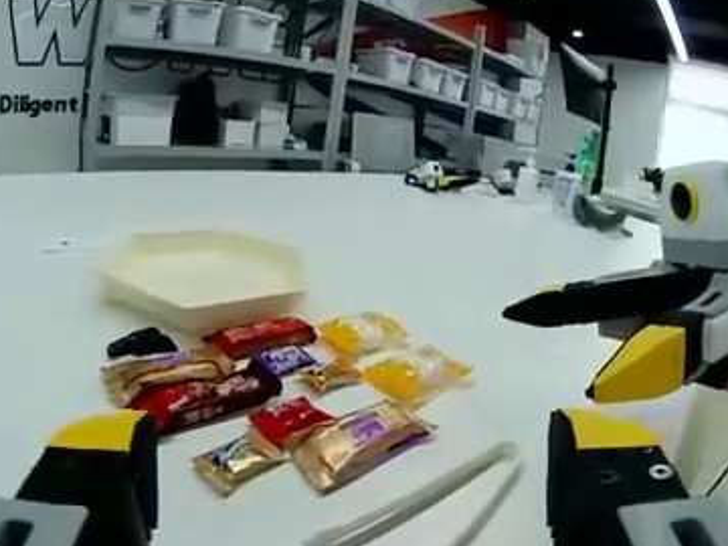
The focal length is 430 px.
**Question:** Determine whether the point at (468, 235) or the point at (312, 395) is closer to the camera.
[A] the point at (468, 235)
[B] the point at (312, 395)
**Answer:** [B] the point at (312, 395)

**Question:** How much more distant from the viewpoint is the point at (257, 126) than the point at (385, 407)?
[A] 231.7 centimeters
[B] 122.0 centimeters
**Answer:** [A] 231.7 centimeters

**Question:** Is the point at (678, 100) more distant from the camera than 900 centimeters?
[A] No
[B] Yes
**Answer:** [A] No

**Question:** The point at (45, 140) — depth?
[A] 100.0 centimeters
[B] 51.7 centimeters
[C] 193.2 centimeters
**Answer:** [C] 193.2 centimeters

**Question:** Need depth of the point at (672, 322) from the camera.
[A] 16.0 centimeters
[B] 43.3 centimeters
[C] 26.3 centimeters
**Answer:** [A] 16.0 centimeters

